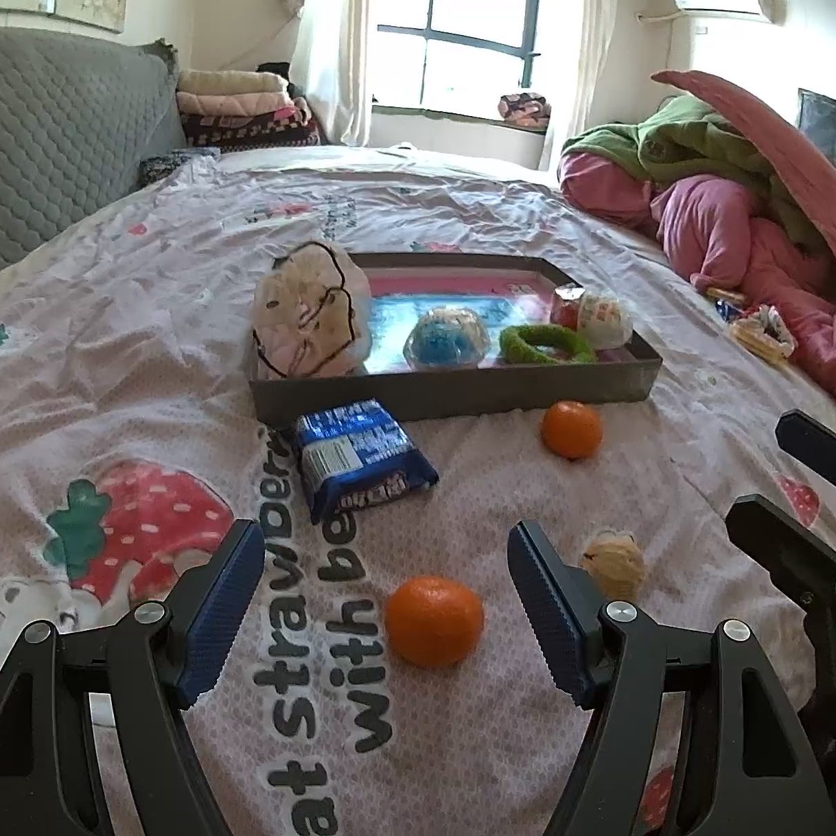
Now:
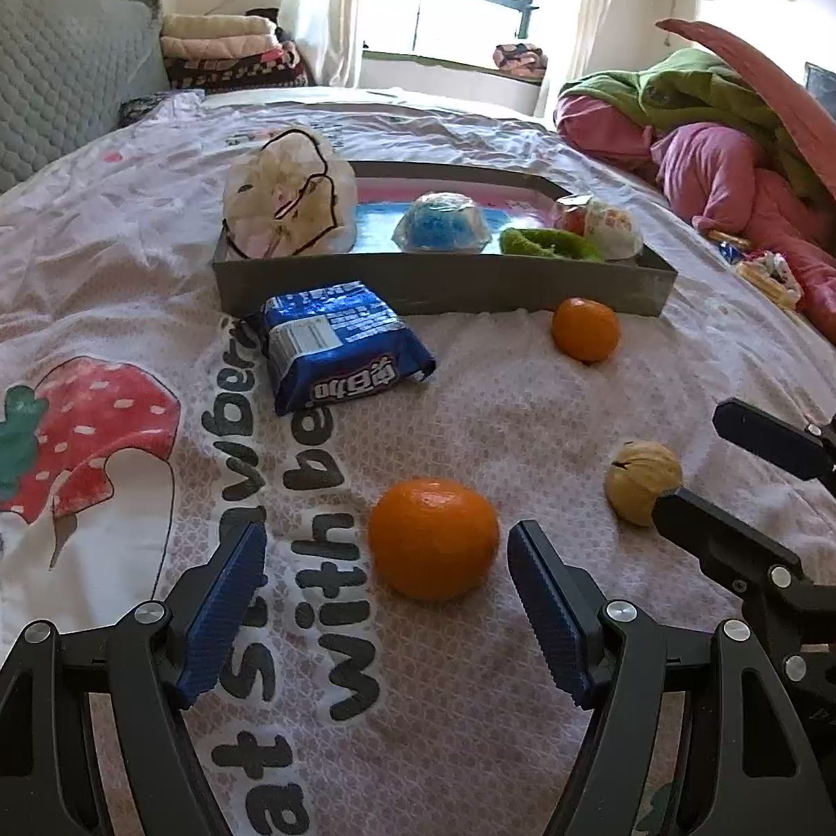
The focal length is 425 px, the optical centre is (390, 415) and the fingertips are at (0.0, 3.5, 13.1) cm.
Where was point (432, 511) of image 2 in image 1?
[432, 597]
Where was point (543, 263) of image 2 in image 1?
[537, 369]
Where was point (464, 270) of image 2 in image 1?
[465, 383]
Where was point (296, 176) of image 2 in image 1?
[316, 285]
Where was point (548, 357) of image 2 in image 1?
[537, 460]
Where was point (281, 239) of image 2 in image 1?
[306, 351]
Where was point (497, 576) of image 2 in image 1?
[483, 648]
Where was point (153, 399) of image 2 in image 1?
[207, 505]
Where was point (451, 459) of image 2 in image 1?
[450, 555]
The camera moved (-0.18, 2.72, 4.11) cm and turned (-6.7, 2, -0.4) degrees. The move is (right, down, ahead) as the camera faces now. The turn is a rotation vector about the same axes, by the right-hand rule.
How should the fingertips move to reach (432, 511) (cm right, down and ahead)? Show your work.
Match in image 1: (432, 597)
Lens distortion: too large to triangulate
Estimated depth ≈ 11.6 cm
Right of the camera = (x - centre x) * depth / focal length = (432 - 390) * 11.6 / 425 = 1.1 cm
Down from the camera = (y - centre y) * depth / focal length = (511 - 415) * 11.6 / 425 = 2.6 cm
From the fingertips = (right, down, depth) - fingertips = (1.1, 2.6, 11.6) - (0.0, 3.5, 13.1) = (1.1, -0.9, -1.5) cm
Between the fingers? maybe
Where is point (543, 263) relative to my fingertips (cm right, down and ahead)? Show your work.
Match in image 1: (537, 369)
Lens distortion: too large to triangulate
Estimated depth ≈ 21.8 cm
Right of the camera ≈ 8.7 cm
Down from the camera ≈ -8.6 cm
From the fingertips = (right, down, depth) - fingertips = (8.7, -8.6, 21.8) - (0.0, 3.5, 13.1) = (8.7, -12.1, 8.7) cm
Between the fingers? no
